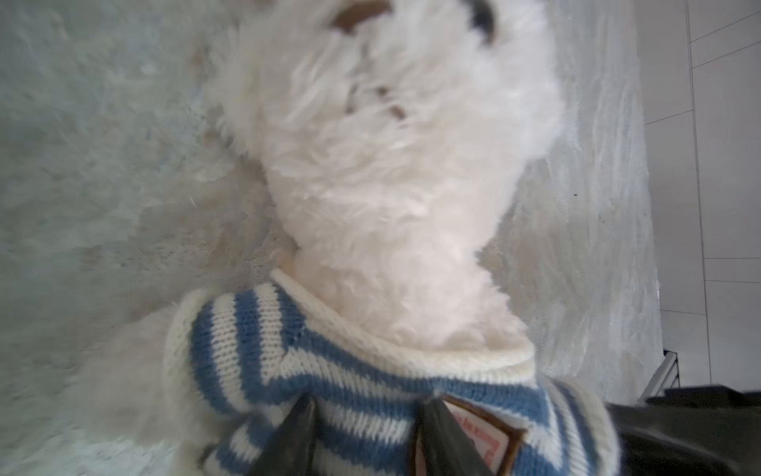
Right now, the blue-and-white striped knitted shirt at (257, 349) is 1.7in from the gripper tips.
